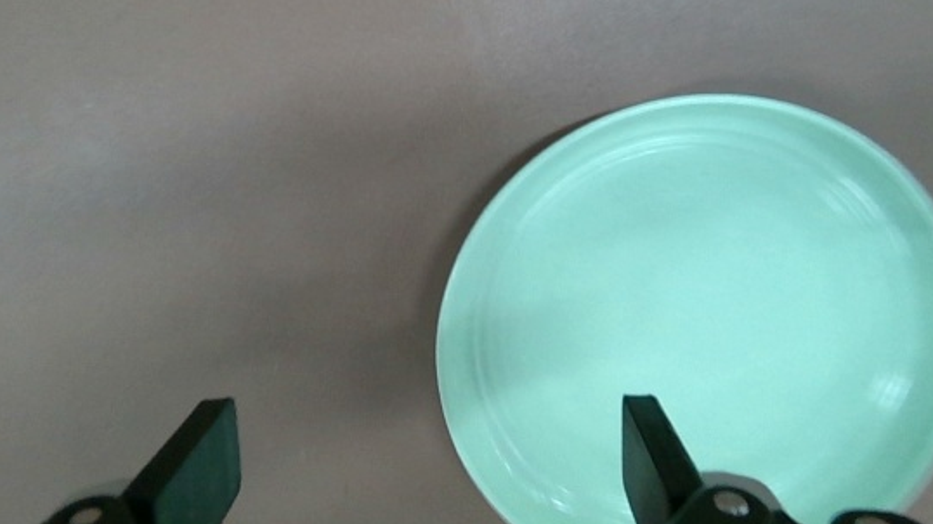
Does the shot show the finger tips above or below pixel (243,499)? The finger tips appear above pixel (243,499) in the shot.
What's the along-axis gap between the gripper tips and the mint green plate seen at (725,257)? Around 4.0 inches forward.
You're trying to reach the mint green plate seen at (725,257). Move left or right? Pretty sure it's right.
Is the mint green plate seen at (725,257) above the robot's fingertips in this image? Yes.
